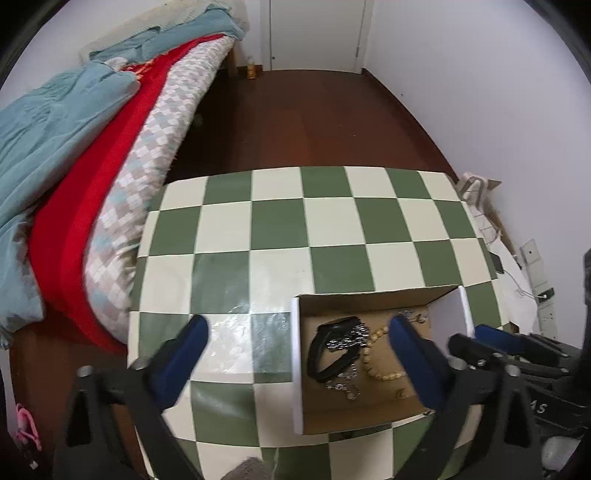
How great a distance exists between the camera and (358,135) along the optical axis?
1123 millimetres

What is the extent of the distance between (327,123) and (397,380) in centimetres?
130.5

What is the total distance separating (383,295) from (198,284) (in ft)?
0.700

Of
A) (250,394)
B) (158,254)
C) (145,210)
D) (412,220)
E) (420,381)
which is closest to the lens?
(420,381)

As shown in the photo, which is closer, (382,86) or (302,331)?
(302,331)

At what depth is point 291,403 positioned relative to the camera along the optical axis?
20.4 cm

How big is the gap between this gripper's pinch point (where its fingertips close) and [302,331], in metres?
0.122

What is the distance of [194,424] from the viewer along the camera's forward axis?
0.182 meters

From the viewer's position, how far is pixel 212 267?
0.271m

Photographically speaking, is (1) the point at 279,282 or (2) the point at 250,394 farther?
(1) the point at 279,282

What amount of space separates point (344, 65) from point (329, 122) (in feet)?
3.683

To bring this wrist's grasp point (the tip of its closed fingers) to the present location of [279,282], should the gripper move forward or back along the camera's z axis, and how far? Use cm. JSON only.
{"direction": "forward", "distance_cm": 13.6}

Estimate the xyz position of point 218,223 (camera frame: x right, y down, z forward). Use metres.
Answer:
(-0.110, -0.037, 0.300)

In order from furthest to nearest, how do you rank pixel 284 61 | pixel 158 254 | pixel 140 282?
pixel 284 61 → pixel 158 254 → pixel 140 282

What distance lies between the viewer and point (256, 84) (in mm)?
1436

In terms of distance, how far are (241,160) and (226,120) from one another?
1.412 feet

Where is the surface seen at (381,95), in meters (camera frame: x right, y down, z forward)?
(0.695, -1.276, 1.454)

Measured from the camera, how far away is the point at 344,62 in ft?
5.086

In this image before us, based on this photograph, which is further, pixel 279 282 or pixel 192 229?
pixel 192 229

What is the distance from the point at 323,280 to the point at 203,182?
24.4 centimetres

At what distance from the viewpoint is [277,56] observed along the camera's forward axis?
1470 mm

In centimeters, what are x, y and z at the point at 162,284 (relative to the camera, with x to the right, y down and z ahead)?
(-17.6, 4.5, 25.6)

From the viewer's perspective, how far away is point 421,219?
31.9cm

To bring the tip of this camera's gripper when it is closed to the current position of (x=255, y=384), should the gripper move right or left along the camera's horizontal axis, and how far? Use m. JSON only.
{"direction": "left", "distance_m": 0.046}

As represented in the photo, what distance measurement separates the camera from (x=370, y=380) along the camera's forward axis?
21.5 cm

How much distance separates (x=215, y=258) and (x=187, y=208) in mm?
102

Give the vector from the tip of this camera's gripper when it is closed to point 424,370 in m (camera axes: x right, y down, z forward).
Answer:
(0.051, 0.013, -0.060)
